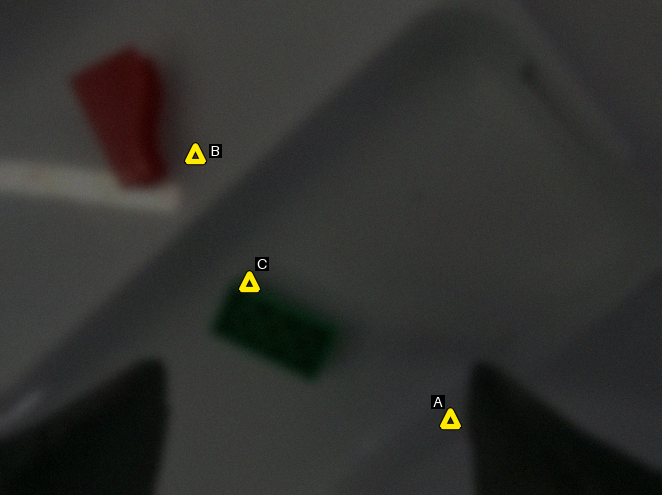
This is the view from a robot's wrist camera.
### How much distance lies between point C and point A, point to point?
roughly 2.7 in

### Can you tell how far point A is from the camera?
roughly 8.3 in

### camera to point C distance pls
roughly 8.4 in

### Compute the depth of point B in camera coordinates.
roughly 8.3 in

